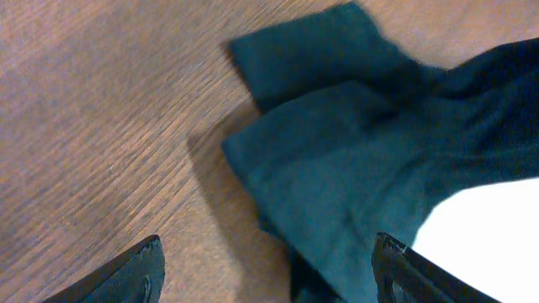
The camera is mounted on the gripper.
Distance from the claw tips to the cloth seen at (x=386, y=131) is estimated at 140 mm.
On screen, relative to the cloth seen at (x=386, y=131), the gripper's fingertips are lower.
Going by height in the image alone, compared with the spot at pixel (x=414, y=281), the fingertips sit higher.
